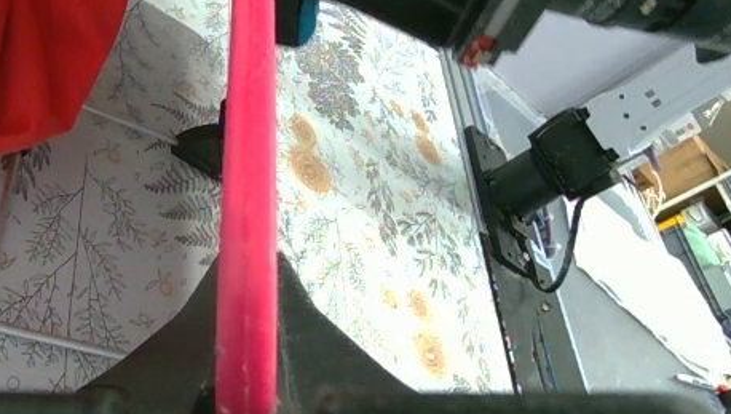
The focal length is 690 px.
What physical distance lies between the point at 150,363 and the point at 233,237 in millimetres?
20

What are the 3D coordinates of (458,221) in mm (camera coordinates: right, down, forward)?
(90, 14, 712)

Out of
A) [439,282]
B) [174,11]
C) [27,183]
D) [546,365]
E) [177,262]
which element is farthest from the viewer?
[546,365]

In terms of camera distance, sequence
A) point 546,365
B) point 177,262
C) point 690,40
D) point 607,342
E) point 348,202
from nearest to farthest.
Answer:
point 690,40 < point 177,262 < point 348,202 < point 546,365 < point 607,342

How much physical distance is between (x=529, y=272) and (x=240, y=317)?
70.2cm

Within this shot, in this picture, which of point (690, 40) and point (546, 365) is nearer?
point (690, 40)

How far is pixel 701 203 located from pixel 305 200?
4.365 meters

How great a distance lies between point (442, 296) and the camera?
612 millimetres

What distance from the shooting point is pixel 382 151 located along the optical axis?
0.667 metres

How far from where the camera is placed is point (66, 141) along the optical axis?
37.9 cm

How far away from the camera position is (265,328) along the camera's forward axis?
7.7 cm

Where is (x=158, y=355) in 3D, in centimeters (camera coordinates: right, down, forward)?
(-2.6, 1.9, 8.5)

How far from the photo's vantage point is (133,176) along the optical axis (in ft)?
1.331

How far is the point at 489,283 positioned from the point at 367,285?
194 mm

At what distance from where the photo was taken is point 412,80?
816 millimetres

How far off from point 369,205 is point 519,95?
57.6 centimetres

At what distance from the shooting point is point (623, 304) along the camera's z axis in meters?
0.925

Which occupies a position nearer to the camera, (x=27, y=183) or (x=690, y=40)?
(x=690, y=40)

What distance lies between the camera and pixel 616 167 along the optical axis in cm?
71.0

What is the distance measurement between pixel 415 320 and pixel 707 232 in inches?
162.38

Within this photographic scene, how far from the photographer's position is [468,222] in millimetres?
726

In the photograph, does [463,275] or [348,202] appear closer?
[348,202]

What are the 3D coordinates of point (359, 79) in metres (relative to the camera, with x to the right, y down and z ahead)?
(-0.008, -0.133, 0.717)
